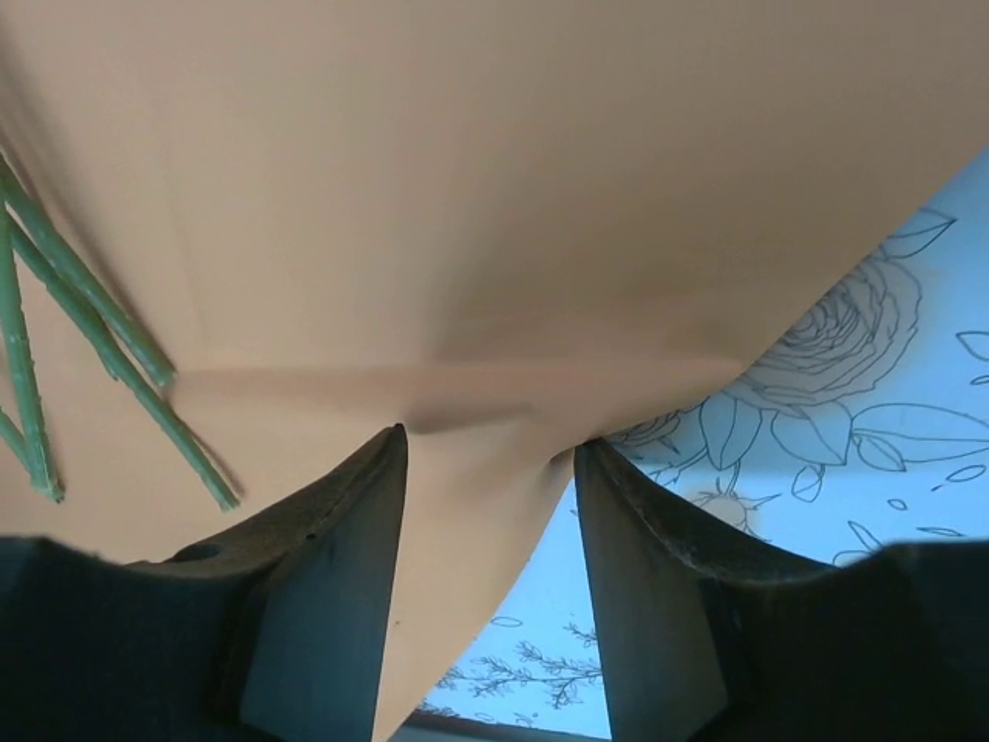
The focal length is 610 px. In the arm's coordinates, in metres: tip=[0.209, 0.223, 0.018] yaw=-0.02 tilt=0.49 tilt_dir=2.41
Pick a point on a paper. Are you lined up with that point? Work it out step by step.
Paper: at (506, 228)
Spot straight below the gripper: (501, 430)
Offset right in the picture ≈ 0.000 m
Offset up in the picture ≈ 0.052 m
Picture right, in the arm's axes = (cos(yaw), sin(yaw)) = (cos(-0.02), sin(-0.02)) = (1.000, -0.020)
Picture up, in the arm's axes = (-sin(yaw), cos(yaw)) = (0.020, 1.000)
Move = offset right * picture right + offset up * picture up = 0.000 * (1.000, -0.020) + 0.052 * (0.020, 1.000) = (0.001, 0.052) m
Target = tip + move = (0.209, 0.223) + (0.001, 0.052) = (0.210, 0.275) m
Distance to move = sqrt(0.001^2 + 0.052^2) = 0.052 m
Lined up (within 0.02 m)? 0.052 >= 0.02, so no
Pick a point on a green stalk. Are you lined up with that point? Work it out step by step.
Green stalk: at (81, 313)
Spot straight below the gripper: (501, 430)
Offset right in the picture ≈ -0.136 m
Offset up in the picture ≈ 0.011 m
Picture right, in the arm's axes = (cos(yaw), sin(yaw)) = (cos(-0.02), sin(-0.02)) = (1.000, -0.020)
Picture up, in the arm's axes = (-sin(yaw), cos(yaw)) = (0.020, 1.000)
Move = offset right * picture right + offset up * picture up = -0.136 * (1.000, -0.020) + 0.011 * (0.020, 1.000) = (-0.136, 0.014) m
Target = tip + move = (0.209, 0.223) + (-0.136, 0.014) = (0.073, 0.237) m
Distance to move = sqrt((-0.136)^2 + 0.014^2) = 0.137 m
Lined up (within 0.02 m)? 0.137 >= 0.02, so no
